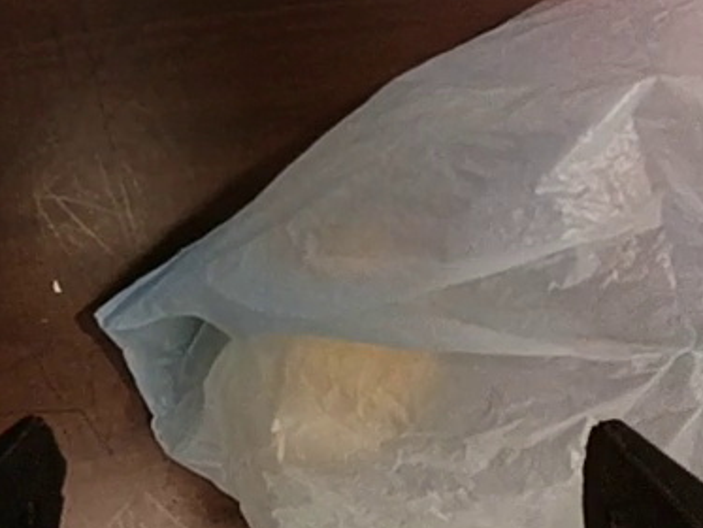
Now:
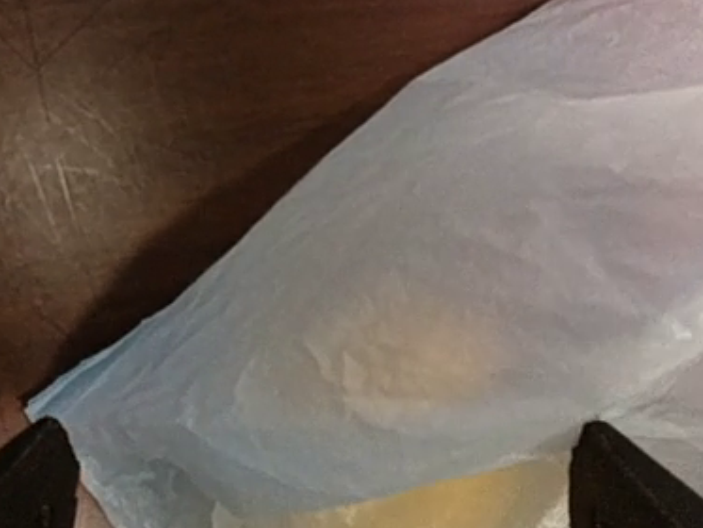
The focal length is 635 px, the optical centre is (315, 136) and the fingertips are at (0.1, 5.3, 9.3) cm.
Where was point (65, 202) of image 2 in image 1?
[118, 169]
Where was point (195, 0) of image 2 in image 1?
[209, 23]
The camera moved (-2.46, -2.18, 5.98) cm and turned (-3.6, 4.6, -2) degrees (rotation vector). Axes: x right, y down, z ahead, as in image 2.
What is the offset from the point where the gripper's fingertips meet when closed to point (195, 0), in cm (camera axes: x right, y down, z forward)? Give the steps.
In image 1: (209, 23)
Lens distortion: small
With the camera's turn undone = (209, 23) rotated by (3.6, -4.6, 2) degrees = (159, -26)
Disparity in x = 159 - 195 = -36 px
Pixels from centre = 159 - 315 = -156 px
Depth = (focal length * move right - pixels from centre * move ahead) / disparity = (635 * (-2.46) - (-156) * 5.98) / (-36) = (-1562.1 - (-932.88)) / (-36) = -629.22 / (-36) = 17.5 cm
Right of the camera = (x - centre x) * depth / focal length = (195 - 315) * 17.5 / 635 = -3.3 cm
Down from the camera = (y - centre y) * depth / focal length = (0 - 136) * 17.5 / 635 = -3.7 cm
Offset = (right, down, depth) - fingertips = (-3.3, -3.7, 17.5) - (0.1, 5.3, 9.3) = (-3.4, -9.0, 8.2) cm
Between the fingers? no
